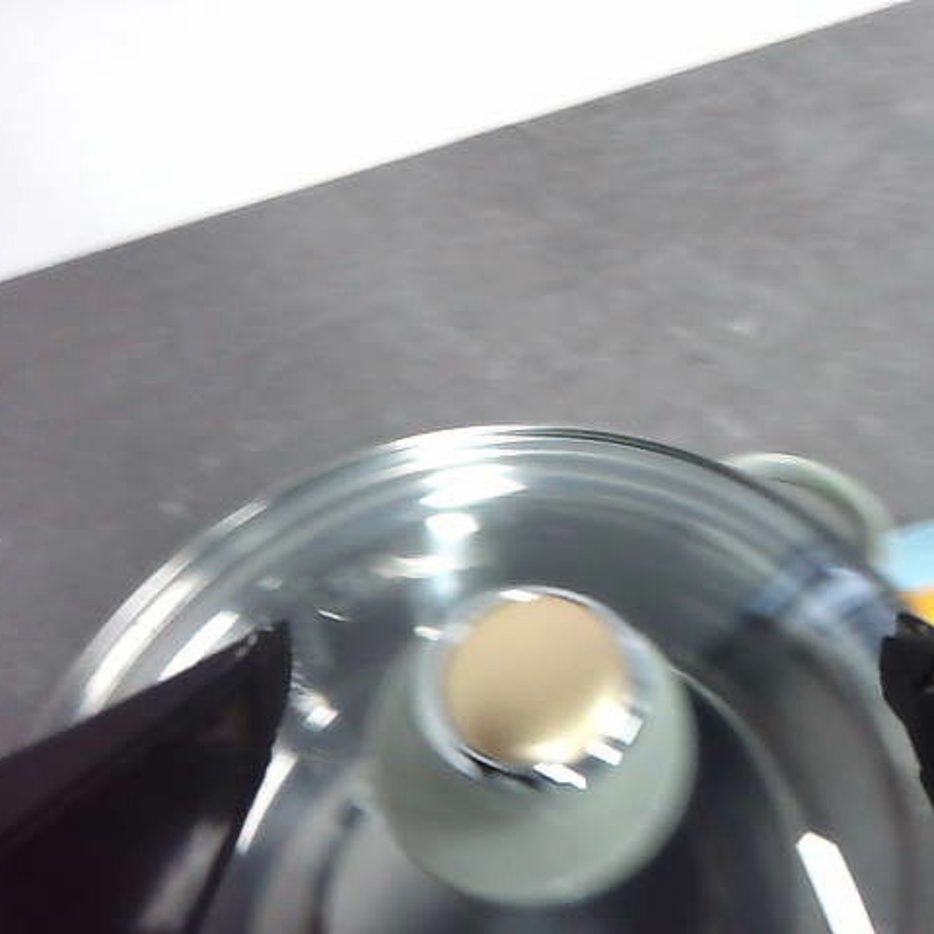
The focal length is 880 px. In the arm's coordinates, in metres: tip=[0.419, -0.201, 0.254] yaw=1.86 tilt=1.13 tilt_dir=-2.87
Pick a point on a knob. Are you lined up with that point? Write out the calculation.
Knob: pixel (536, 680)
Spot straight below the gripper: (584, 816)
Gap right in the picture ≈ -0.010 m
Gap up in the picture ≈ 0.021 m
Picture right, in the arm's axes = (cos(yaw), sin(yaw)) = (cos(1.86), sin(1.86)) = (-0.285, 0.958)
Picture up, in the arm's axes = (-sin(yaw), cos(yaw)) = (-0.958, -0.285)
Move = gap right × picture right + gap up × picture up = -0.010 × (-0.285, 0.958) + 0.021 × (-0.958, -0.285) = (-0.017, -0.016) m
Target = tip + move = (0.419, -0.201) + (-0.017, -0.016) = (0.402, -0.217) m
Distance to move = √((-0.017)² + (-0.016)²) = 0.023 m
Lined up (within 0.02 m)? 0.023 ≥ 0.02, so no
